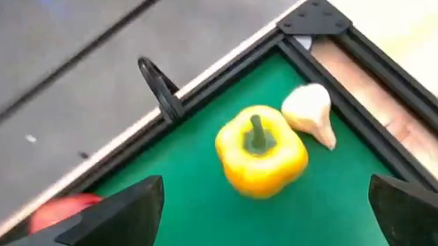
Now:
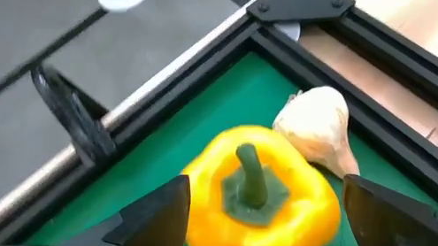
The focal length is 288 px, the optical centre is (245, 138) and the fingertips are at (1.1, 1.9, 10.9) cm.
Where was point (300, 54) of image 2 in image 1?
[308, 59]
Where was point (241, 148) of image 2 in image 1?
[252, 117]
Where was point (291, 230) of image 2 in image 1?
[275, 161]
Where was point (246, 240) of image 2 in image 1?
[251, 162]
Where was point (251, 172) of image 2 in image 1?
[257, 129]
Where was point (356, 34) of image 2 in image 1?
[350, 47]
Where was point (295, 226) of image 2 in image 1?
[277, 159]
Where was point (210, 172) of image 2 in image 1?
[236, 128]
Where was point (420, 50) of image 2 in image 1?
[391, 62]
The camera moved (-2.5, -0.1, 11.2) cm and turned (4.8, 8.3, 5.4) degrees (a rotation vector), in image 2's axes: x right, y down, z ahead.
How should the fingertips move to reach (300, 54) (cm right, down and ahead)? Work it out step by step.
Same point in image 1: (308, 59)
Lens distortion: small
Corrected for the turn = (308, 59) rotated by (-4.8, -8.3, -5.4) degrees = (258, 82)
Disparity in x = 258 - 300 = -42 px
Pixels from centre = 258 - 245 = 13 px
Depth = (focal length · move right - pixels from centre · move ahead) / disparity = (288 · (-2.5) - 13 · 11.2) / (-42) = (-720 - 145.6) / (-42) = -865.6 / (-42) = 20.6 cm
Right of the camera = (x - centre x) · depth / focal length = (300 - 245) · 20.6 / 288 = 3.9 cm
Down from the camera = (y - centre y) · depth / focal length = (54 - 138) · 20.6 / 288 = -6.0 cm
Offset = (right, down, depth) - fingertips = (3.9, -6.0, 20.6) - (1.1, 1.9, 10.9) = (2.8, -7.9, 9.7) cm
Between the fingers? no
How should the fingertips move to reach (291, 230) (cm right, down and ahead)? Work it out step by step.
Same point in image 1: (275, 161)
Lens distortion: small
Corrected for the turn = (275, 161) rotated by (-4.8, -8.3, -5.4) degrees = (236, 184)
Disparity in x = 236 - 291 = -55 px
Pixels from centre = 236 - 245 = -9 px
Depth = (focal length · move right - pixels from centre · move ahead) / disparity = (288 · (-2.5) - (-9) · 11.2) / (-55) = (-720 - (-100.8)) / (-55) = -619.2 / (-55) = 11.3 cm
Right of the camera = (x - centre x) · depth / focal length = (291 - 245) · 11.3 / 288 = 1.8 cm
Down from the camera = (y - centre y) · depth / focal length = (230 - 138) · 11.3 / 288 = 3.6 cm
Offset = (right, down, depth) - fingertips = (1.8, 3.6, 11.3) - (1.1, 1.9, 10.9) = (0.7, 1.7, 0.4) cm
Between the fingers? no
